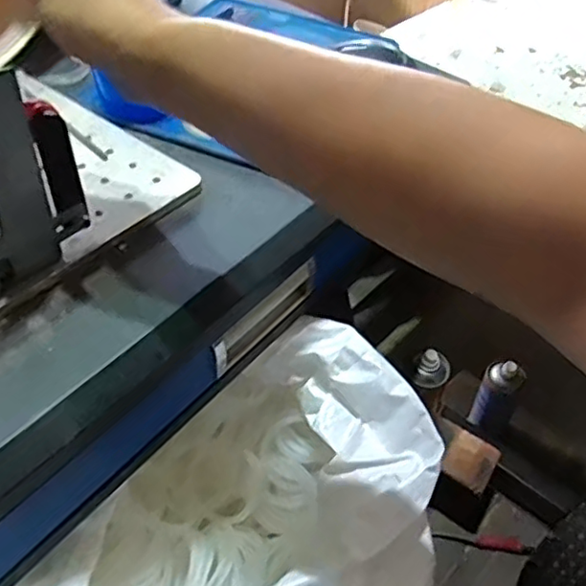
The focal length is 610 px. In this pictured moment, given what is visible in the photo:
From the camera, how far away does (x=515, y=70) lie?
0.746 m

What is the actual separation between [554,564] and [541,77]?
566mm

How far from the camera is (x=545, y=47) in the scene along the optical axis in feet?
2.615

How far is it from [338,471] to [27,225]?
27.5cm

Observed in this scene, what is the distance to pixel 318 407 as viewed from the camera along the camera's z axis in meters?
0.506

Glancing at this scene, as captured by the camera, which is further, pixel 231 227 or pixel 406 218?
pixel 231 227

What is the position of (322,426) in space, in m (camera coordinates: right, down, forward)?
(0.025, 0.105, 0.490)

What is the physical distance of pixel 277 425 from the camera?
0.545 metres

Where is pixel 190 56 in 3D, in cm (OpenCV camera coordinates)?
(-4.5, -10.7, 27.9)

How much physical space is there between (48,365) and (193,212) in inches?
5.58

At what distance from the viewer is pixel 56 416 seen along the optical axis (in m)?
0.347

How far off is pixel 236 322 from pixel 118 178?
13.6cm

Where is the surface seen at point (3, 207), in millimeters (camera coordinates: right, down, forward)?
(-151, -46, 345)

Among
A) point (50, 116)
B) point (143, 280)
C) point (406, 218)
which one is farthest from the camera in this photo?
point (143, 280)

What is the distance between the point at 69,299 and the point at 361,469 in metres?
0.240

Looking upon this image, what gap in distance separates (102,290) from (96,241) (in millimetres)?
40

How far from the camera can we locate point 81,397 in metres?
0.355

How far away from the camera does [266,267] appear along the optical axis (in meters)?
0.426

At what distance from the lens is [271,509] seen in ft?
1.718

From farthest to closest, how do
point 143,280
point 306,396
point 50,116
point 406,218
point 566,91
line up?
point 566,91, point 306,396, point 143,280, point 50,116, point 406,218

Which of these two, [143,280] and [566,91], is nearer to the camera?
[143,280]

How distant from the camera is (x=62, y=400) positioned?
1.147ft

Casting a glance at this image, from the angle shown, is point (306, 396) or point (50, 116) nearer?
point (50, 116)
